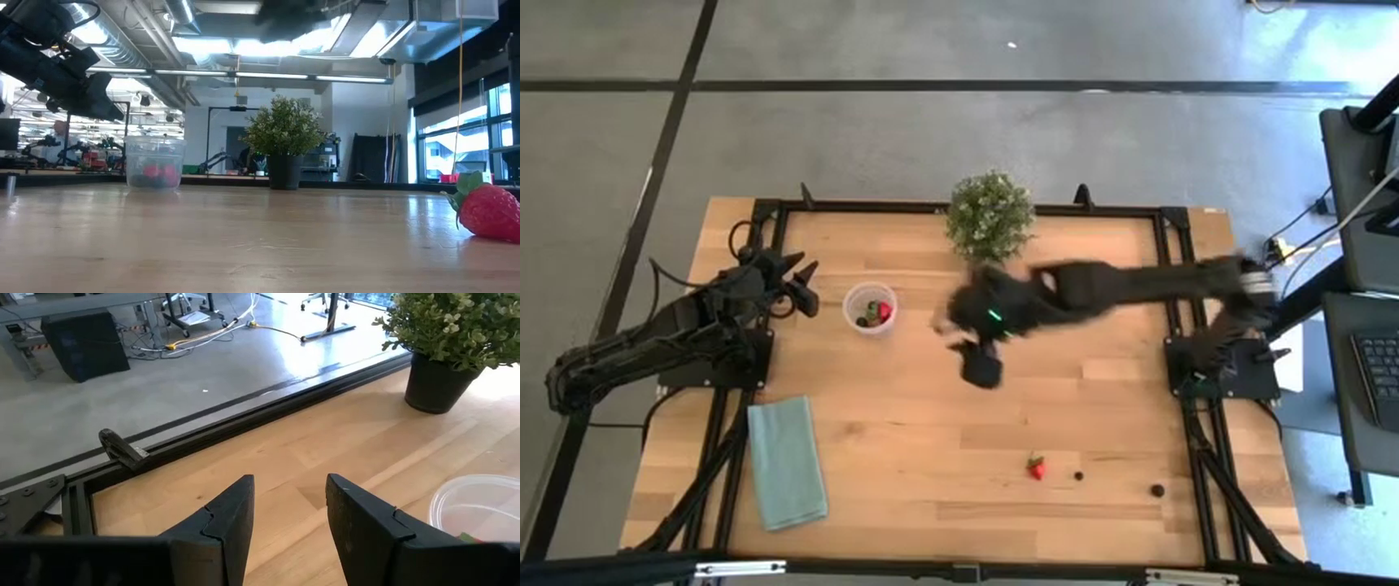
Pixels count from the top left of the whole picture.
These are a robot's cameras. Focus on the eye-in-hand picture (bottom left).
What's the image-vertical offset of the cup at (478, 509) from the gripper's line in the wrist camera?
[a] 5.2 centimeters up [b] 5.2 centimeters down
b
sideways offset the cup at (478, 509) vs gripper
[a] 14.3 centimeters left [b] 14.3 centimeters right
b
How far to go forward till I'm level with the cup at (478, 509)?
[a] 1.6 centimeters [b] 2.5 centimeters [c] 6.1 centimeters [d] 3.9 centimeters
c
